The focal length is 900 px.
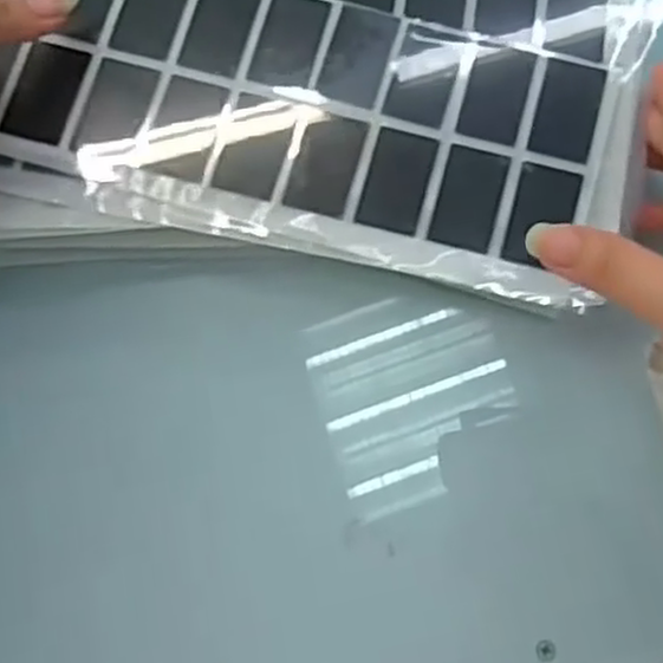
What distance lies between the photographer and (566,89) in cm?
34.3

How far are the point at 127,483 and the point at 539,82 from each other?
26.1 cm

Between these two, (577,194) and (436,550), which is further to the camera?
(436,550)

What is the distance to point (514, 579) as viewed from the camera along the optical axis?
435 millimetres

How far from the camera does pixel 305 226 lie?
0.350m

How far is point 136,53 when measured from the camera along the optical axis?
368 mm

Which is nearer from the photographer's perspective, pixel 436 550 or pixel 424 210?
pixel 424 210

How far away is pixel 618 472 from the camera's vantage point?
0.394 metres

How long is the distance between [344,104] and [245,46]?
0.157 ft

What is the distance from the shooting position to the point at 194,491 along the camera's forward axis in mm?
449

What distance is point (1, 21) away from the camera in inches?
13.10

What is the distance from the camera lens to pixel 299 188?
351 mm

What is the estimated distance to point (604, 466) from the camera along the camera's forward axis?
39.7cm

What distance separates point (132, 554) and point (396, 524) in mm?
123

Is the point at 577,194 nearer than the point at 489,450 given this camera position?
Yes

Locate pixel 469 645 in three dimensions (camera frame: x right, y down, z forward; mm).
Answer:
(68, 151, 446)

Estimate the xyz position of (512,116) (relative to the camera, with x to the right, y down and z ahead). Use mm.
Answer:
(71, -85, 344)

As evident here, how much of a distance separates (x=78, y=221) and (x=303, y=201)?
9.0 centimetres

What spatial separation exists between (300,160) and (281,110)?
0.022 m

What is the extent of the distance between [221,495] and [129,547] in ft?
0.153

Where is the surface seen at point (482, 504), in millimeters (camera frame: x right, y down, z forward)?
(72, 81, 430)
